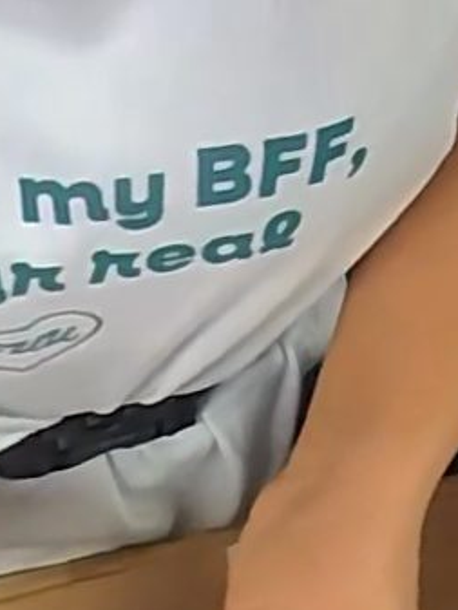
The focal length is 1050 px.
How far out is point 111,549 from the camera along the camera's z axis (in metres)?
0.429

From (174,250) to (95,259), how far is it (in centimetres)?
2.0

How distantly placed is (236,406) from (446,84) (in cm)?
17.1

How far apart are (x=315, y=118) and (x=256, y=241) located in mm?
37

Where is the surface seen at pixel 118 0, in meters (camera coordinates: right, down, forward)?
(-0.023, -0.062, 0.217)

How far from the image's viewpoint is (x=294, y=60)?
231mm

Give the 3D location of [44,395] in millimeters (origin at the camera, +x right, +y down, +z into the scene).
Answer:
(-56, 27, 318)

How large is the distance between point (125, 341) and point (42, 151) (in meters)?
0.080

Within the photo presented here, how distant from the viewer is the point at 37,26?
8.47 inches

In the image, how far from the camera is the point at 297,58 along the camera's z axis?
0.231 meters

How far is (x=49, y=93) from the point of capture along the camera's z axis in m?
0.224

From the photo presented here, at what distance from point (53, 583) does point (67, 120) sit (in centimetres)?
24.1

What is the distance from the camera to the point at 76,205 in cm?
23.7

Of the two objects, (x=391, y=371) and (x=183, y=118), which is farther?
(x=391, y=371)

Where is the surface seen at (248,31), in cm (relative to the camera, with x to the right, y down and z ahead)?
(0.4, -5.8, 22.5)

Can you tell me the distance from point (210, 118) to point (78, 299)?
0.060 m

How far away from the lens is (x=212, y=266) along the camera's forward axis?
0.267 metres

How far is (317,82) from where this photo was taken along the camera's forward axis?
9.24 inches

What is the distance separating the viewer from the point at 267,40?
0.227 metres
